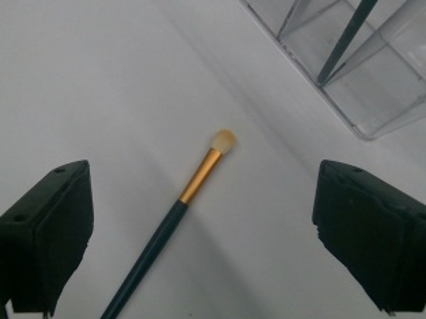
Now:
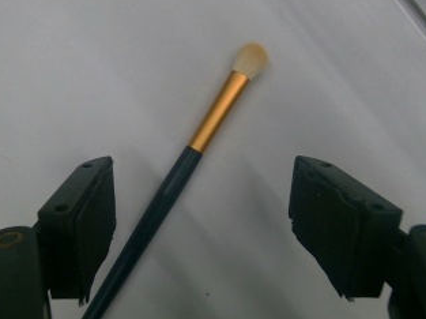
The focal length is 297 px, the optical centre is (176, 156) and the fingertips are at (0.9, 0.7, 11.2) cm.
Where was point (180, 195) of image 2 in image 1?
[171, 237]
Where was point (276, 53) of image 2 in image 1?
[243, 137]
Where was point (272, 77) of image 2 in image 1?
[240, 152]
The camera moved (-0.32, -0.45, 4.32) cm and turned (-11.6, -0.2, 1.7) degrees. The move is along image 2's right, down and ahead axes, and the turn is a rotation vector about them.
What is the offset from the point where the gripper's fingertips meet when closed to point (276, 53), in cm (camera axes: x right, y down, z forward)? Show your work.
Same point in image 1: (243, 137)
Lens distortion: small
With the camera's turn undone = (243, 137) rotated by (11.6, 0.2, -1.7) degrees = (245, 73)
Parallax in x = 245 - 276 = -31 px
Pixels from centre = 245 - 176 = 69 px
Depth = (focal length × move right - pixels from centre × move ahead) / parallax = (297 × (-0.32) - 69 × 4.32) / (-31) = (-95.04 - 298.08) / (-31) = -393.12 / (-31) = 12.7 cm
Right of the camera = (x - centre x) × depth / focal length = (276 - 176) × 12.7 / 297 = 4.3 cm
Down from the camera = (y - centre y) × depth / focal length = (53 - 156) × 12.7 / 297 = -4.4 cm
From the fingertips = (right, down, depth) - fingertips = (4.3, -4.4, 12.7) - (0.9, 0.7, 11.2) = (3.4, -5.1, 1.5) cm
Between the fingers? no
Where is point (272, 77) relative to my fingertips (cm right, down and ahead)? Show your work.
Same point in image 1: (240, 152)
Lens distortion: small
With the camera's turn undone = (240, 152) rotated by (11.6, 0.2, -1.7) degrees = (242, 89)
Parallax in x = 242 - 272 = -30 px
Pixels from centre = 242 - 176 = 66 px
Depth = (focal length × move right - pixels from centre × move ahead) / parallax = (297 × (-0.32) - 66 × 4.32) / (-30) = (-95.04 - 285.12) / (-30) = -380.16 / (-30) = 12.7 cm
Right of the camera = (x - centre x) × depth / focal length = (272 - 176) × 12.7 / 297 = 4.1 cm
Down from the camera = (y - centre y) × depth / focal length = (77 - 156) × 12.7 / 297 = -3.4 cm
From the fingertips = (right, down, depth) - fingertips = (4.1, -3.4, 12.7) - (0.9, 0.7, 11.2) = (3.2, -4.1, 1.5) cm
Between the fingers? no
